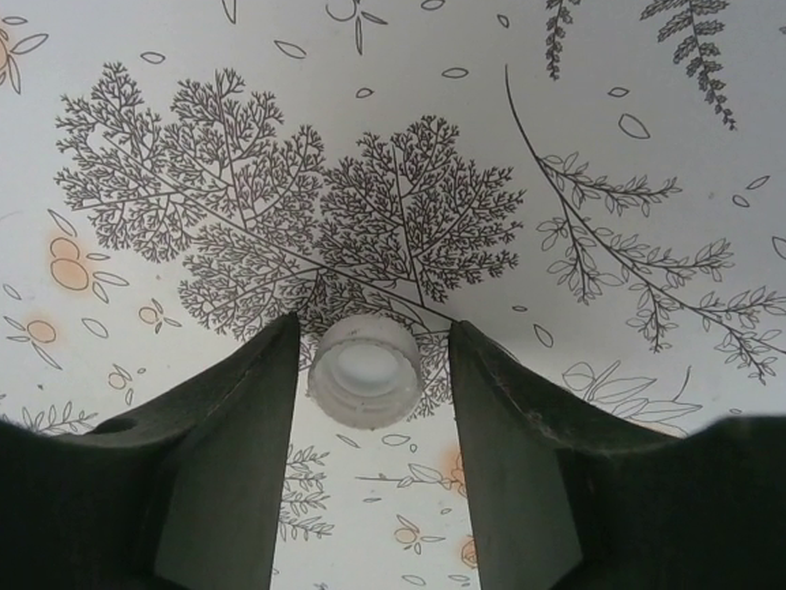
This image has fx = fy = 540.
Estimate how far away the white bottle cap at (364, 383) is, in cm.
15.4
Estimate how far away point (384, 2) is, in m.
0.12
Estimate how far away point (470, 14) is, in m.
0.12
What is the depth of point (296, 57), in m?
0.12
